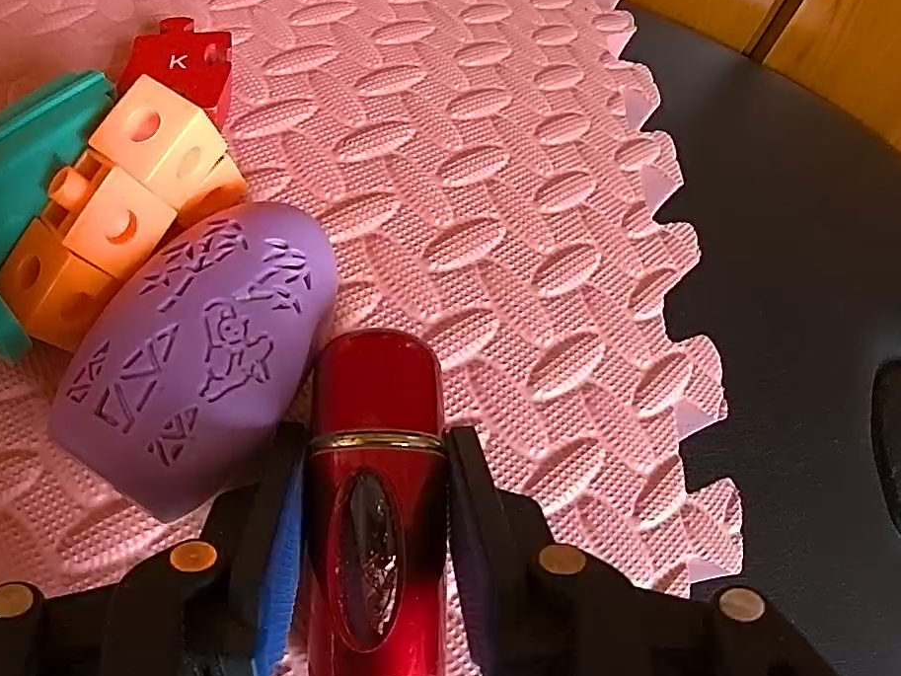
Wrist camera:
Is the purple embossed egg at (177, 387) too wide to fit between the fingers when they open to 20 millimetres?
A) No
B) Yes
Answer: B)
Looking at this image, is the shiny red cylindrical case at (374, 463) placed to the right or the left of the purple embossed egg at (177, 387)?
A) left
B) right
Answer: B)
